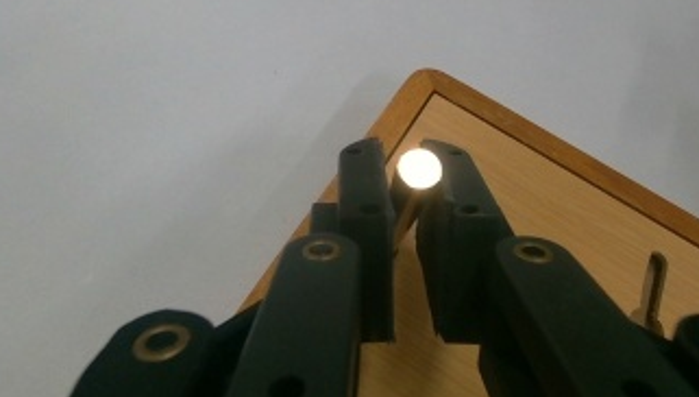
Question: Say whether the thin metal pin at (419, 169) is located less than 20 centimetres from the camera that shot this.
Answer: Yes

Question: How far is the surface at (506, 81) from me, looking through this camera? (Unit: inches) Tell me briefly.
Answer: Along the camera's viewing axis, the surface at (506, 81) is 7.1 inches out.

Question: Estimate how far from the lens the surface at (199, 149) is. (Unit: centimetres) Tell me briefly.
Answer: In this image, the depth of the surface at (199, 149) is roughly 13.4 centimetres.

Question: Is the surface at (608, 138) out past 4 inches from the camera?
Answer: Yes

